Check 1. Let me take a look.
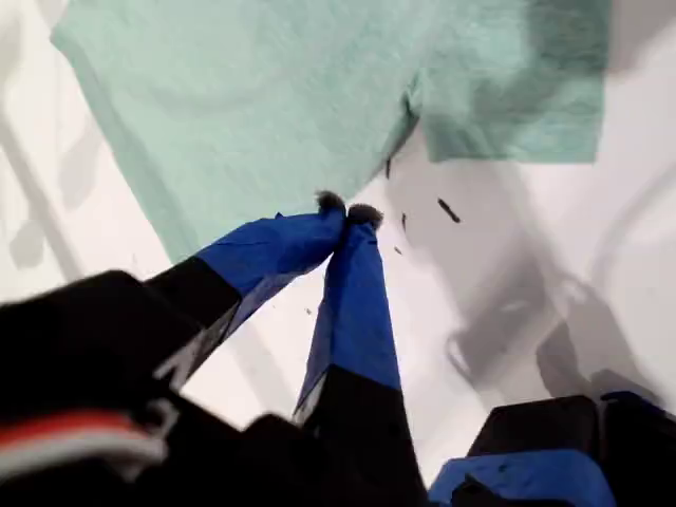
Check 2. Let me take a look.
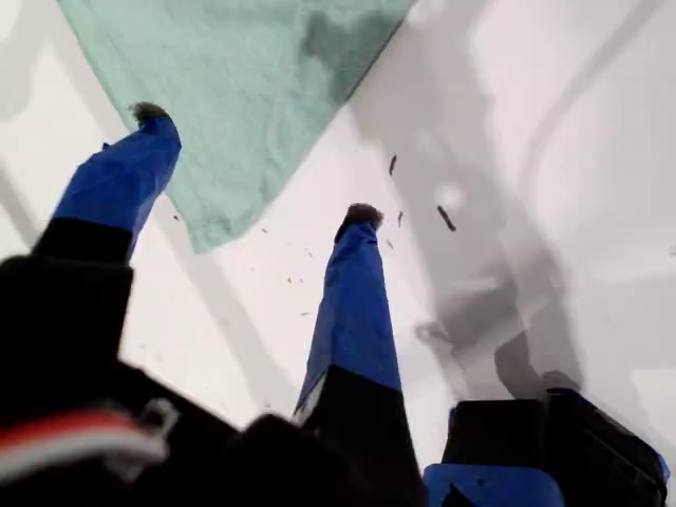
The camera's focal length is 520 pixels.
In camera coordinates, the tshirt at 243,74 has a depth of 0.28 m.
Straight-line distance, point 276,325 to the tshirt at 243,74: 0.16 m.
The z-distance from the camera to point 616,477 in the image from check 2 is 0.22 m.
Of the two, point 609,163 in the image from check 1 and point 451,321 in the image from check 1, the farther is point 451,321 in the image from check 1.
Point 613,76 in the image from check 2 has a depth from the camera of 0.20 m.
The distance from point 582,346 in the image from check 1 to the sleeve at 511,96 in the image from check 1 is 0.11 m.
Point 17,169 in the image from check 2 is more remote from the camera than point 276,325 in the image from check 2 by 0.07 m.
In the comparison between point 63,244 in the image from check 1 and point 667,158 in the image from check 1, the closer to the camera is point 667,158 in the image from check 1.
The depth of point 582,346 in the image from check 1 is 0.23 m.
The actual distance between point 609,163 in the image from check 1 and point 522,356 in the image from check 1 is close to 0.10 m.
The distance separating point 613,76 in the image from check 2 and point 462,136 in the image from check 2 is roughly 0.06 m.
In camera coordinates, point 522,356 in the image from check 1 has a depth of 0.25 m.
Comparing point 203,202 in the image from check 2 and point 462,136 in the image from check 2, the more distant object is point 203,202 in the image from check 2.
